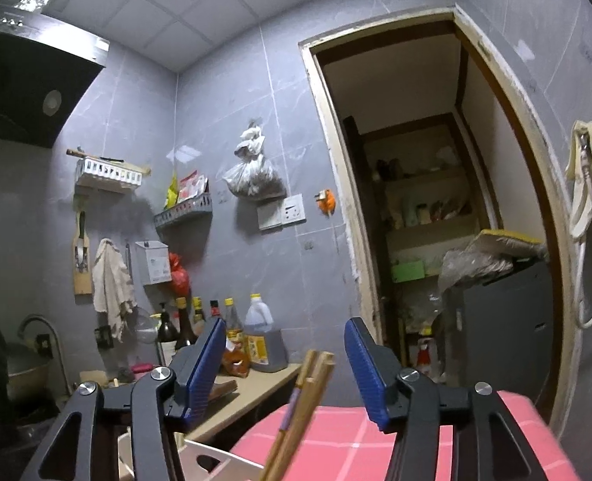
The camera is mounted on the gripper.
Query: Say how much deeper the surface at <246, 175> sits than the holder located at <236, 479>. Report lengths in centimetres.
Result: 68.5 cm
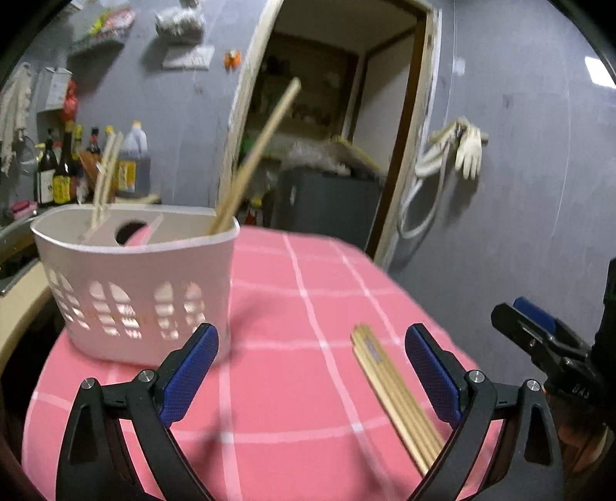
Query: Say how much deeper the surface at <321, 58> sits than the surface at <364, 330>. Report lengths in centimetres.
Result: 128.7 cm
